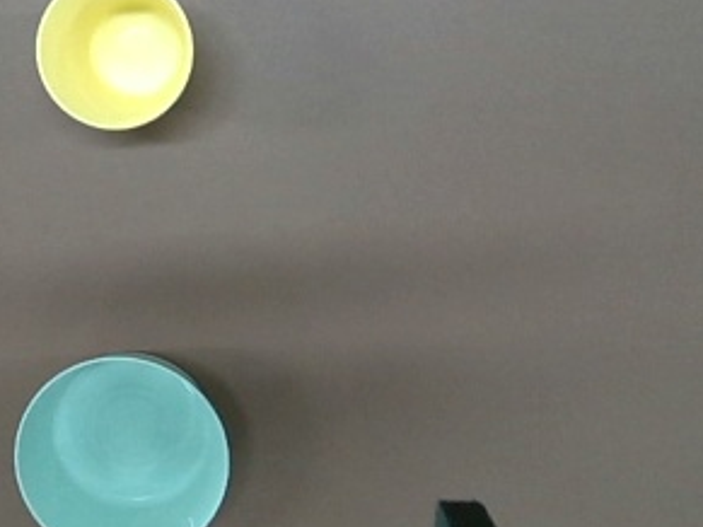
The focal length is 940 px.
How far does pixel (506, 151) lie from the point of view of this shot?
I'd say 55.3 centimetres.
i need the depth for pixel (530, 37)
Approximately 54.0 centimetres.
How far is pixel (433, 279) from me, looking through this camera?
Around 56.6 centimetres.
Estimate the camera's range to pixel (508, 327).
Roughly 57.8 centimetres from the viewpoint.
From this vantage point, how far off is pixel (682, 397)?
Looks like 59.8 centimetres.
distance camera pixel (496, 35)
That's 53.8 centimetres.
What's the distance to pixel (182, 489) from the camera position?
Approximately 57.1 centimetres.
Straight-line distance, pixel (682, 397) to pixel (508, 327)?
11.3 centimetres
